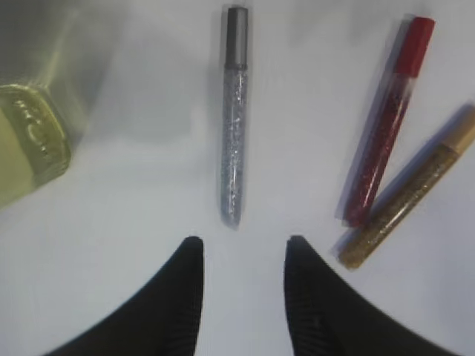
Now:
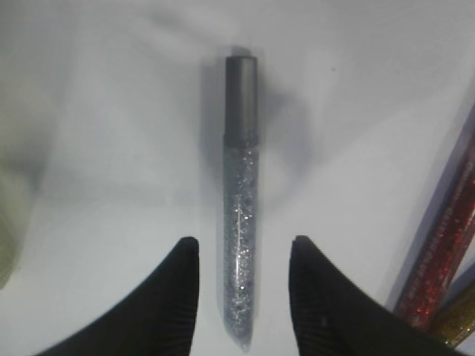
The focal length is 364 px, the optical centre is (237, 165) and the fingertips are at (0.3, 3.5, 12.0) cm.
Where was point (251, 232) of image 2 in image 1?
[241, 133]
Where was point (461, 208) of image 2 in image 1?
[385, 119]
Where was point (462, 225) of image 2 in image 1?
[387, 131]
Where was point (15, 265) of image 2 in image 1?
[70, 162]
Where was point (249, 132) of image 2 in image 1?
[241, 60]
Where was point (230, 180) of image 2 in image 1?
[228, 92]
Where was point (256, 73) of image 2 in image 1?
[247, 19]
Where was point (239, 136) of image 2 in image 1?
[234, 61]
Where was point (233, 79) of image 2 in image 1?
[232, 22]
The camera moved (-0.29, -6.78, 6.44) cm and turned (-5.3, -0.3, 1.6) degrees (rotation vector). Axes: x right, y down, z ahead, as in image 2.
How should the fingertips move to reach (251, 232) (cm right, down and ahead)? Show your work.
Same point in image 1: (241, 133)
Lens distortion: small
Corrected for the turn = (241, 133) rotated by (5.3, 0.3, -1.6) degrees = (242, 99)
Parallax in y = 99 - 232 = -133 px
Pixels from centre = 99 - 165 = -66 px
Depth = (focal length * move down - pixels from centre * move ahead) / parallax = (364 * (-6.78) - (-66) * 6.44) / (-133) = (-2467.92 - (-425.04)) / (-133) = -2042.88 / (-133) = 15.4 cm
Right of the camera = (x - centre x) * depth / focal length = (251 - 237) * 15.4 / 364 = 0.6 cm
Down from the camera = (y - centre y) * depth / focal length = (232 - 165) * 15.4 / 364 = 2.8 cm
Offset = (right, down, depth) - fingertips = (0.6, 2.8, 15.4) - (0.3, 3.5, 12.0) = (0.3, -0.7, 3.4) cm
Between the fingers? no
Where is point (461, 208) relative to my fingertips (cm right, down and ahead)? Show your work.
Same point in image 1: (385, 119)
Lens distortion: small
Corrected for the turn = (385, 119) rotated by (5.3, 0.3, -1.6) degrees = (388, 80)
Parallax in y = 80 - 208 = -128 px
Pixels from centre = 80 - 165 = -85 px
Depth = (focal length * move down - pixels from centre * move ahead) / parallax = (364 * (-6.78) - (-85) * 6.44) / (-128) = (-2467.92 - (-547.4)) / (-128) = -1920.52 / (-128) = 15.0 cm
Right of the camera = (x - centre x) * depth / focal length = (461 - 237) * 15.0 / 364 = 9.2 cm
Down from the camera = (y - centre y) * depth / focal length = (208 - 165) * 15.0 / 364 = 1.8 cm
Offset = (right, down, depth) - fingertips = (9.2, 1.8, 15.0) - (0.3, 3.5, 12.0) = (8.9, -1.7, 3.0) cm
Between the fingers? no
